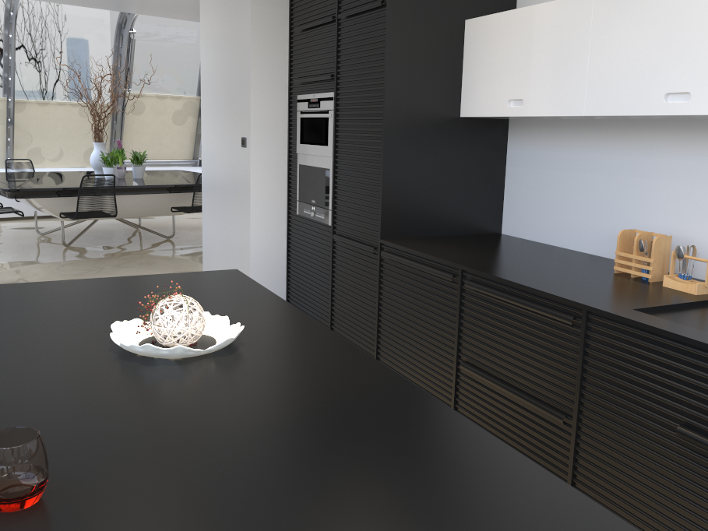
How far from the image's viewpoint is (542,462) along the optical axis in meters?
2.67

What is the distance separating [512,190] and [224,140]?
8.00 feet

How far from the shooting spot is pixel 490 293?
9.38 ft

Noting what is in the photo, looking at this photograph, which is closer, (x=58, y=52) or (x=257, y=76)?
(x=257, y=76)

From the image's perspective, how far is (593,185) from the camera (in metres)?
3.41

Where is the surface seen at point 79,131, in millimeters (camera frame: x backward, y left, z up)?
(-10714, 4249, 2072)

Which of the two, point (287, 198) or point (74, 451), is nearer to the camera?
point (74, 451)

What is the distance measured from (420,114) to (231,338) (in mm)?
2270

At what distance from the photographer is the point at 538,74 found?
3.21 metres

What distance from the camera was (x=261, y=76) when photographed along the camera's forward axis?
4703 millimetres

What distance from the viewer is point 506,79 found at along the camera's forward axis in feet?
11.2

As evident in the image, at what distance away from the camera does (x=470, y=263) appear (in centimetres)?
310

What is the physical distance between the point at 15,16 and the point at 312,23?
266 inches

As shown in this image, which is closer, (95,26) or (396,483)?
(396,483)

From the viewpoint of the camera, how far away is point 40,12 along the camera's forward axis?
31.7 feet

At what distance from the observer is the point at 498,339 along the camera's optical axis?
2860 mm

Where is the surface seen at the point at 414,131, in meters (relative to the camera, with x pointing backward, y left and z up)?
(-3.69, -0.33, 0.72)

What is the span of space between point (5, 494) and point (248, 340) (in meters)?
0.91

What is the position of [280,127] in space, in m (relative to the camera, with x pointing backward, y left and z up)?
(-4.83, 0.52, 0.97)

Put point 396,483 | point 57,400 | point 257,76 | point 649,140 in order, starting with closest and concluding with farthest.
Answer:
point 396,483 < point 57,400 < point 649,140 < point 257,76

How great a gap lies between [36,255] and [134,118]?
4308mm

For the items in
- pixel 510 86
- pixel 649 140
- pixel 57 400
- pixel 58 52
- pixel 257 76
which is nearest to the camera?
pixel 57 400

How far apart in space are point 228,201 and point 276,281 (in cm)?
81
